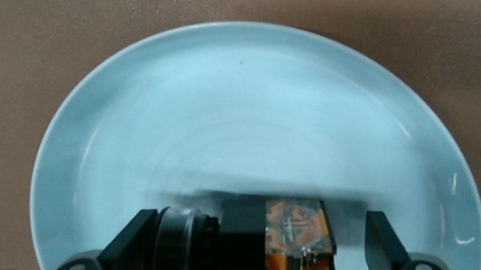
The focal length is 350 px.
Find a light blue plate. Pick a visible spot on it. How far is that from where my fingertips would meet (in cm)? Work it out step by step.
Where the fingertips would meet: pixel (262, 230), depth ≈ 16.4 cm
Light blue plate: pixel (205, 112), depth ≈ 14.4 cm
Ahead = object depth - fingertip depth = 14.4 - 16.4 = -2.0 cm
Right of the fingertips ≈ -2.2 cm
Down from the fingertips ≈ -5.6 cm
Distance = √(ahead² + right² + down²) = √((-2.0)² + (-2.2)² + (-5.6)²) = 6.3 cm
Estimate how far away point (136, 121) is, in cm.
14.7
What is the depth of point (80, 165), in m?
0.152
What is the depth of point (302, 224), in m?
0.132
